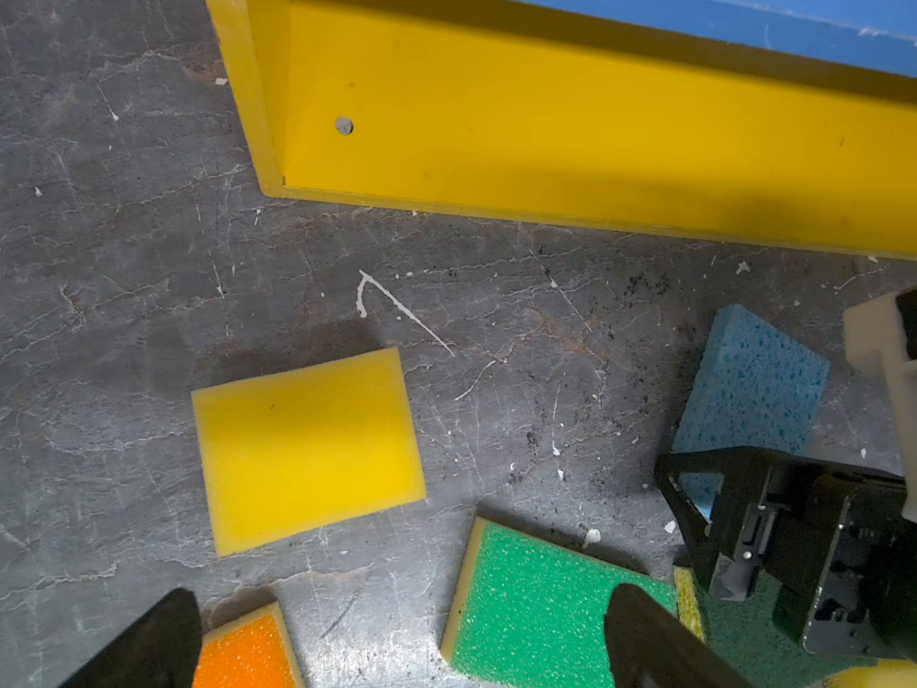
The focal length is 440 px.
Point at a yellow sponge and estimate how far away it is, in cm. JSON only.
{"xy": [306, 448], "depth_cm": 20.3}
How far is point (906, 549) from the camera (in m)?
0.16
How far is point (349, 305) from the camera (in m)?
0.24
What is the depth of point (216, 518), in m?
0.19
